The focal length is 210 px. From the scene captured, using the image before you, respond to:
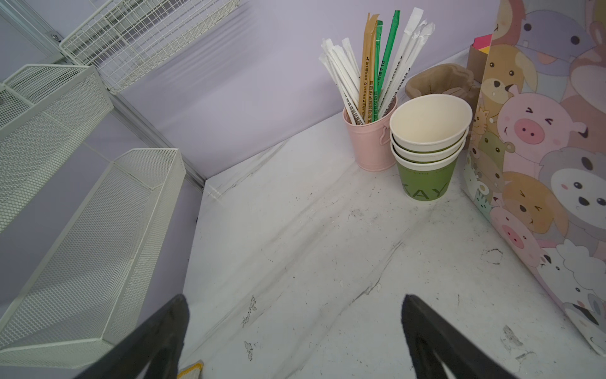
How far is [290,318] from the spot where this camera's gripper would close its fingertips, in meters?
0.29

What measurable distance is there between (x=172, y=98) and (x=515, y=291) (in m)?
0.73

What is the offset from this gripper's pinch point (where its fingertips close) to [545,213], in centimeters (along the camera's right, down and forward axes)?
(23.5, -2.7, 10.7)

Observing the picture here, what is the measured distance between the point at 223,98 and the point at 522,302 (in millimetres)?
653

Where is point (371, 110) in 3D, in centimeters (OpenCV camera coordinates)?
(13.6, -13.0, 38.7)

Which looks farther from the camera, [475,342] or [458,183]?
[458,183]

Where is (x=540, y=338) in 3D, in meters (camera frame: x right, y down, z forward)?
(0.255, 0.148, 0.223)

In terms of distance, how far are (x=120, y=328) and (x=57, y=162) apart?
211 mm

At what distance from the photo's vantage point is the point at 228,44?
488 mm

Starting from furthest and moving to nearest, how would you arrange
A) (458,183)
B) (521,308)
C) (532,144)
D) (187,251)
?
(187,251)
(458,183)
(521,308)
(532,144)

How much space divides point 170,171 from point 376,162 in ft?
1.29

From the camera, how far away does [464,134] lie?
253 mm

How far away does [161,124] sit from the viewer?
1.956ft

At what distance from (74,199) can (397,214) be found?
1.857 feet

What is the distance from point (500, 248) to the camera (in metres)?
0.28

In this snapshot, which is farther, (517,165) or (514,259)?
(514,259)

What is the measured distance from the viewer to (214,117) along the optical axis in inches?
23.55

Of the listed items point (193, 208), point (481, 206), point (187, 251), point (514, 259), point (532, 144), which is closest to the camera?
point (532, 144)

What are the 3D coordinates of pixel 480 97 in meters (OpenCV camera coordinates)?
(0.201, -0.091, 0.232)

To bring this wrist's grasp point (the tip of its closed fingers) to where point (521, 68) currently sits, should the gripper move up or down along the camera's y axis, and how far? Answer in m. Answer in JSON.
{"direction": "up", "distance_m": 0.144}

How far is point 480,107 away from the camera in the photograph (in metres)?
0.24

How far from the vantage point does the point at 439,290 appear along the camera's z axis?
281 millimetres

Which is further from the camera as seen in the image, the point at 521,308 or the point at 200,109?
the point at 200,109

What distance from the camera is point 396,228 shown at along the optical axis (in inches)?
13.78

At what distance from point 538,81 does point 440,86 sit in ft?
1.10

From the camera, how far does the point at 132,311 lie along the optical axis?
0.914 ft

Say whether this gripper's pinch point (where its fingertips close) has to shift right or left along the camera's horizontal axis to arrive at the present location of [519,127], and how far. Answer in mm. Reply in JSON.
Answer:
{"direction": "right", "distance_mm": 209}
